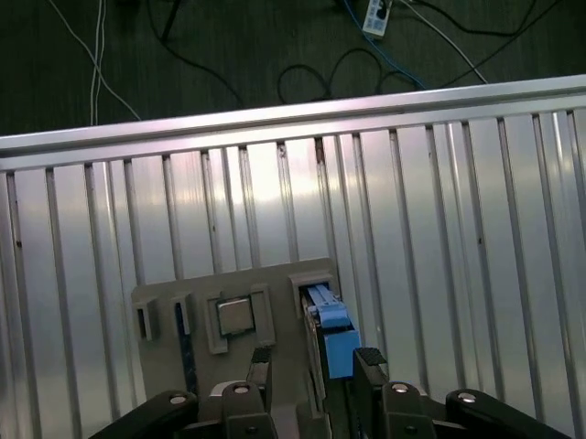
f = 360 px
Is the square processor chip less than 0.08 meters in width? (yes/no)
yes
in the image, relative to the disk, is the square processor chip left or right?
left
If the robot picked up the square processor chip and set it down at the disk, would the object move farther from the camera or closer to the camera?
closer
